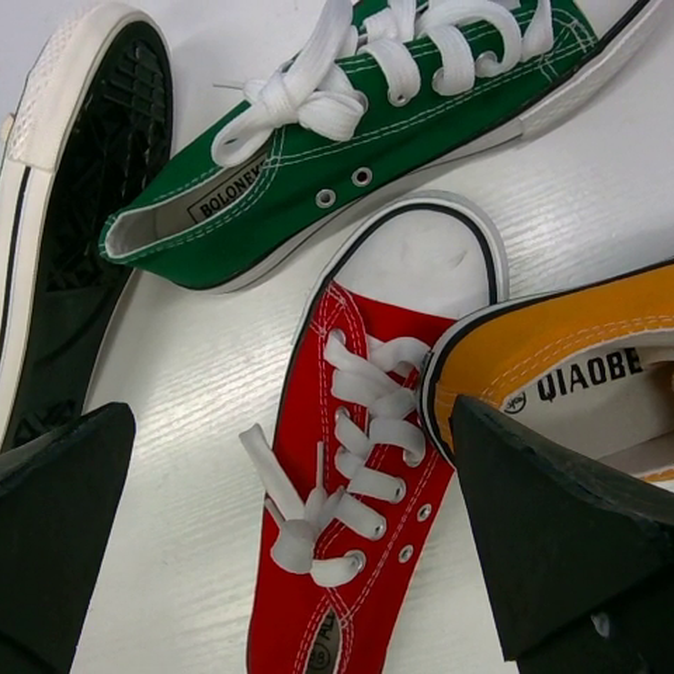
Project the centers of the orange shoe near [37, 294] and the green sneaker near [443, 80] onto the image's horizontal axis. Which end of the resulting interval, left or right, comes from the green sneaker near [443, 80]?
right

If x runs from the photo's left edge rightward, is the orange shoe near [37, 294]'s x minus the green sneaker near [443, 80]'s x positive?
no

